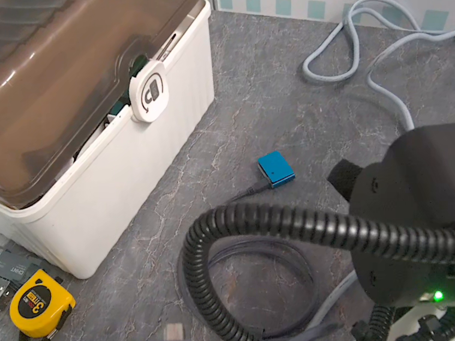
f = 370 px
I'm wondering whether the yellow tape measure is less wide than 10 cm.

Yes

distance camera the white plastic box
Give it in cm.

Approx. 33.9 cm

i need the depth for the yellow tape measure
Give it in cm.

Approx. 37.0 cm

